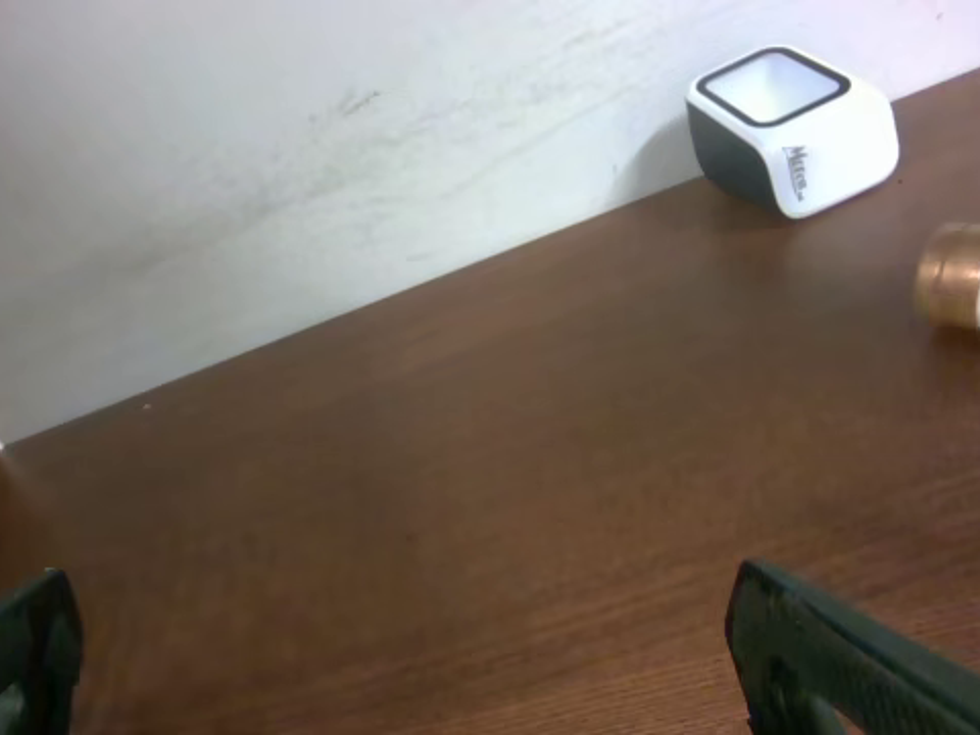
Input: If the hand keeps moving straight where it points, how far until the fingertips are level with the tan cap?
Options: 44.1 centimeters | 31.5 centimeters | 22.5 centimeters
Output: 22.5 centimeters
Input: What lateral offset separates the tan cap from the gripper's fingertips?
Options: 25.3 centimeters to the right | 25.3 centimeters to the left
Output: 25.3 centimeters to the right
